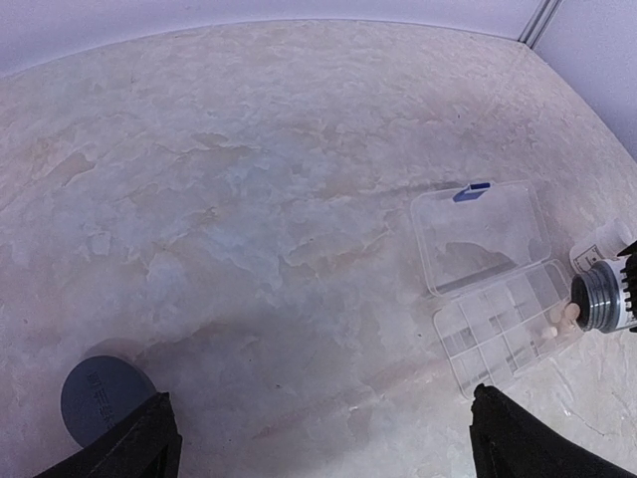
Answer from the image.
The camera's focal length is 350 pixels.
(1) Sweeping your eyes across this photo in one direction, from which side, left or right, should you start so that the grey bottle cap at column 105, row 399 is seen before the blue latch?
Solution: left
(2) Suppose the camera faces due south. Is the grey bottle cap at column 105, row 399 on the east or west side of the blue latch?
Solution: east
